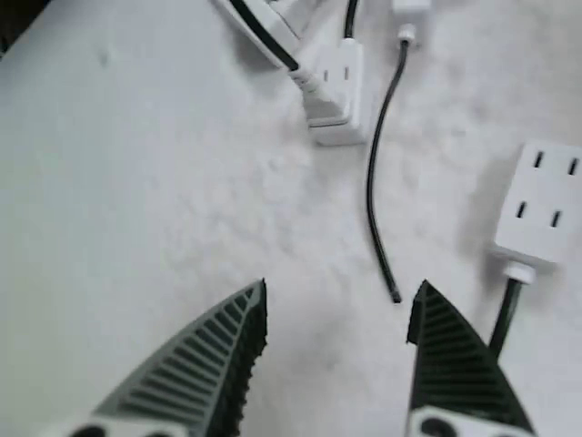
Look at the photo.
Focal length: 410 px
As for the spot at pixel 63,153 and the spot at pixel 160,248, the farther away is the spot at pixel 63,153.
From the look of it, the white outlet socket near 546,204 is 15.9 centimeters from the camera.
The white outlet socket near 546,204 and the spot at pixel 160,248 are 22.4 centimeters apart.
